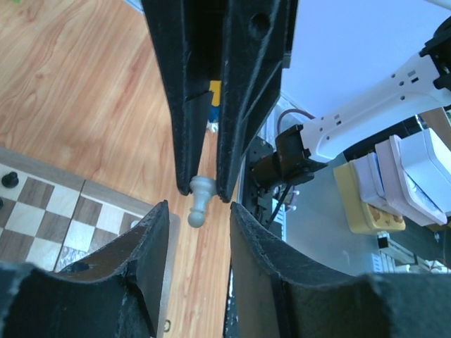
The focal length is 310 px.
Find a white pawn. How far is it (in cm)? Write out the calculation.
Location: (201, 183)
Endpoints: (201, 226), (203, 176)
Apparent size = sqrt((203 - 201)**2 + (226 - 176)**2) = 50 px
Physical size ~ 2.4 cm
Depth = focal length * physical size / apparent size = 310 * 2.4 / 50 = 14.9 cm
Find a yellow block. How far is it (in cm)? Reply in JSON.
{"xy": [369, 220], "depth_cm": 73.2}
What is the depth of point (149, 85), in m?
0.537
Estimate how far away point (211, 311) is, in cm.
44.2
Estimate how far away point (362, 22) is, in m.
0.637
